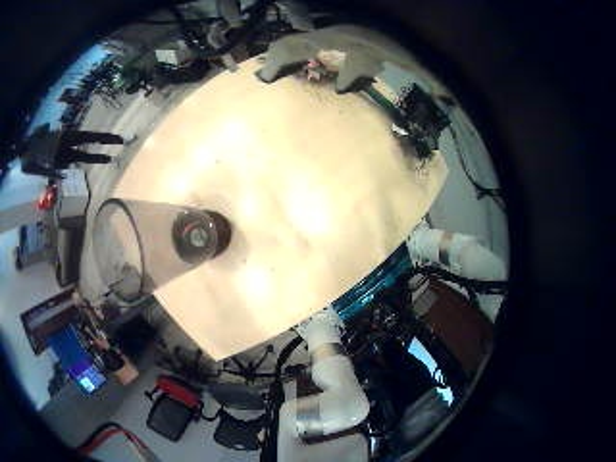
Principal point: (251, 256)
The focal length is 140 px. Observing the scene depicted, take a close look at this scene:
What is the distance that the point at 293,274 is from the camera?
34.7 centimetres

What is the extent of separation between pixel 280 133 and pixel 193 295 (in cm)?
50.1

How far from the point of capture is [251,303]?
382 mm

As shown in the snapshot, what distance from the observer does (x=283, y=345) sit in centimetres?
126.9

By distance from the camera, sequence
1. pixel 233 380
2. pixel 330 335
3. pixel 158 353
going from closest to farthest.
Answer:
pixel 330 335, pixel 233 380, pixel 158 353

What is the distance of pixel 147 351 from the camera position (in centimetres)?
153.7

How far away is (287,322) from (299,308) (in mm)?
54

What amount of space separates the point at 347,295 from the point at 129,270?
0.506m

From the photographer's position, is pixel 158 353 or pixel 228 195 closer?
pixel 228 195

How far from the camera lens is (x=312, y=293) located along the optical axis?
1.142ft

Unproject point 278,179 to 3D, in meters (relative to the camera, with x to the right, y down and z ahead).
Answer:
(0.062, -0.176, 0.305)

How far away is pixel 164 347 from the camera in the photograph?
1517 mm

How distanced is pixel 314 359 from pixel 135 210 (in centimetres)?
42.6

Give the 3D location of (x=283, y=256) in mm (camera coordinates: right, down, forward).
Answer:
(79, 3, 341)

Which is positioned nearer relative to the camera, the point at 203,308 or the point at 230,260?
the point at 230,260

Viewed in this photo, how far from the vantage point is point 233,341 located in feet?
1.392

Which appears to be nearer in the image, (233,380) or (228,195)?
(228,195)

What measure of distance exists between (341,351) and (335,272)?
0.195 meters

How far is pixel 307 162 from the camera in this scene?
0.284 m

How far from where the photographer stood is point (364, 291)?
0.373 m

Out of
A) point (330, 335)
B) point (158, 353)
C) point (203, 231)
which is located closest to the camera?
point (203, 231)

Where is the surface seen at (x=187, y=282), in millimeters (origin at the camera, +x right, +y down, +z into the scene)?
(-188, 78, 403)

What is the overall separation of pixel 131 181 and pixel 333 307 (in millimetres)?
789
